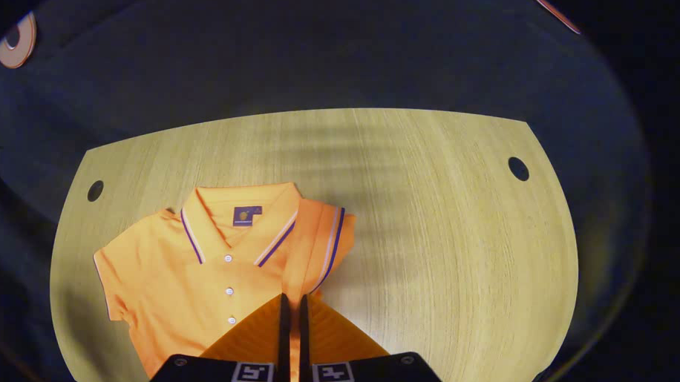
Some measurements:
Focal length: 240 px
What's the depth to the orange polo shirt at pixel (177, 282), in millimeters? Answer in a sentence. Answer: Along the camera's viewing axis, the orange polo shirt at pixel (177, 282) is 238 millimeters out.
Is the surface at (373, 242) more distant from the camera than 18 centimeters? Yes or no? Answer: Yes
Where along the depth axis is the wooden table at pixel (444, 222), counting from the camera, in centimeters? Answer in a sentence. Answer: The camera sees the wooden table at pixel (444, 222) at a depth of 30.4 centimeters.
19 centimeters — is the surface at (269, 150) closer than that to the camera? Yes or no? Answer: No
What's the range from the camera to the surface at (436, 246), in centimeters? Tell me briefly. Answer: The surface at (436, 246) sits 28.7 centimeters from the camera.
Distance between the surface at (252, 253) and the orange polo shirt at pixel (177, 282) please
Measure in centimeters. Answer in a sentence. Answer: The vector from the surface at (252, 253) to the orange polo shirt at pixel (177, 282) has a length of 11.8 centimeters.
